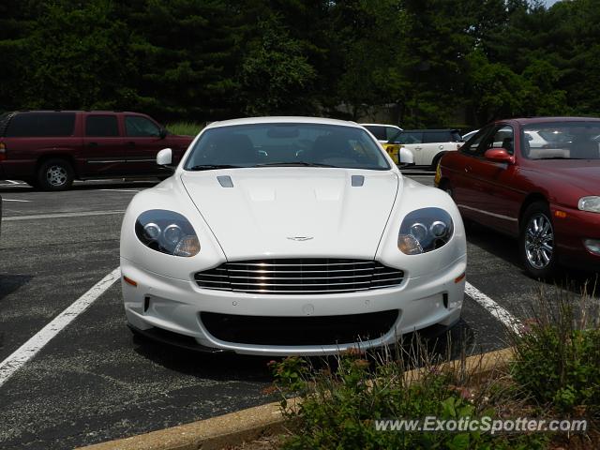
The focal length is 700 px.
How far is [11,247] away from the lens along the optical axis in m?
7.74

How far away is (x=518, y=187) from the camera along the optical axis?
21.3 ft

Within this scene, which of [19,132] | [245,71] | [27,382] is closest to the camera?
[27,382]

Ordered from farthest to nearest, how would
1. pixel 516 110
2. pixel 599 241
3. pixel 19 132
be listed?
1. pixel 516 110
2. pixel 19 132
3. pixel 599 241

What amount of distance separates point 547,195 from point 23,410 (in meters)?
4.41

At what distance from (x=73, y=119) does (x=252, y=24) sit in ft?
109

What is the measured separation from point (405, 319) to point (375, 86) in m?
46.4

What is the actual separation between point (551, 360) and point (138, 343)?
2.58 metres

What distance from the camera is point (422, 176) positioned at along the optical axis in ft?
67.4

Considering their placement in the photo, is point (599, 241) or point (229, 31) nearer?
point (599, 241)

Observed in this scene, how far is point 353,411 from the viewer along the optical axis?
7.82ft

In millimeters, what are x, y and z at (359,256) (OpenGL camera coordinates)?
(308, -162, -3617)

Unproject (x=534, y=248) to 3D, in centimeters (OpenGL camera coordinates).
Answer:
(205, -21, -612)

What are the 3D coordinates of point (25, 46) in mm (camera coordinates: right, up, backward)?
(-13299, 8661, -33938)

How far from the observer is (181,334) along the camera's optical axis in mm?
3715

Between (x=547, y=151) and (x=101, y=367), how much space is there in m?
4.82

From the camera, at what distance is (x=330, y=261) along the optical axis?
142 inches

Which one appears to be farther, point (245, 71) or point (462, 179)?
point (245, 71)

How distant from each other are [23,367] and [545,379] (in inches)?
110

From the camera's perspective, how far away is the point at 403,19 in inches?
2314

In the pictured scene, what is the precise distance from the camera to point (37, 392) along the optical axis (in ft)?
11.8

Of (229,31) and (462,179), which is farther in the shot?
(229,31)

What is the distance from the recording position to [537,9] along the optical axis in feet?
191
